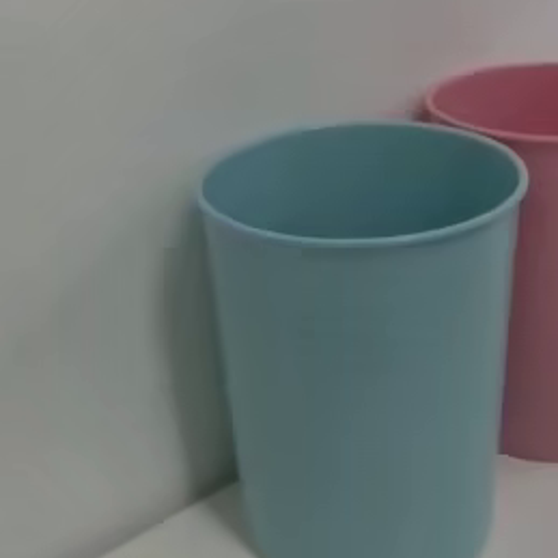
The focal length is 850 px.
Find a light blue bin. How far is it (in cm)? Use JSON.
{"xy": [363, 317], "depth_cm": 38.1}
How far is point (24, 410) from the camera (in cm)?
45.7
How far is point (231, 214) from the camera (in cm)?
46.8
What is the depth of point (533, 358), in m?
0.52
